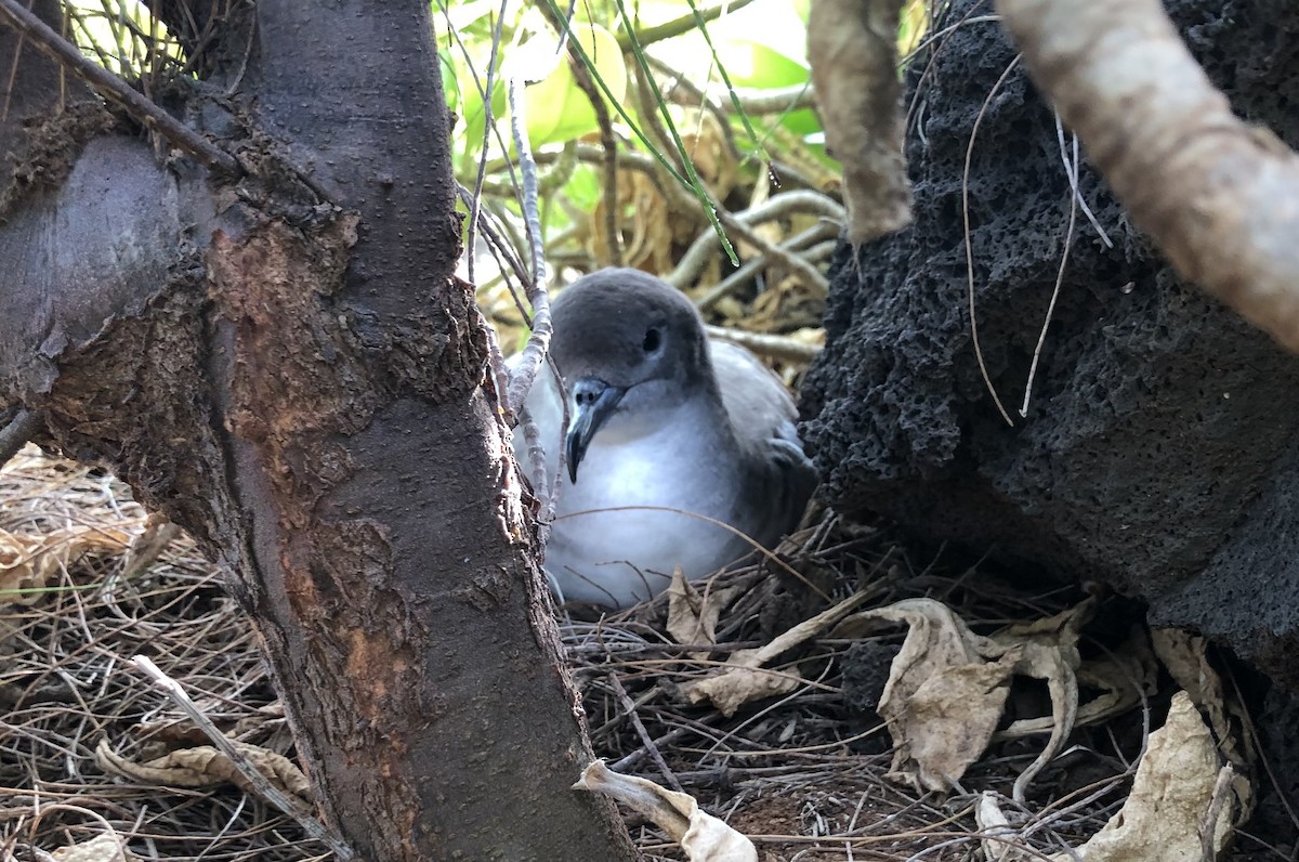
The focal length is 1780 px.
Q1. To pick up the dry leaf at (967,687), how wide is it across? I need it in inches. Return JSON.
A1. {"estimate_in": 2.4}

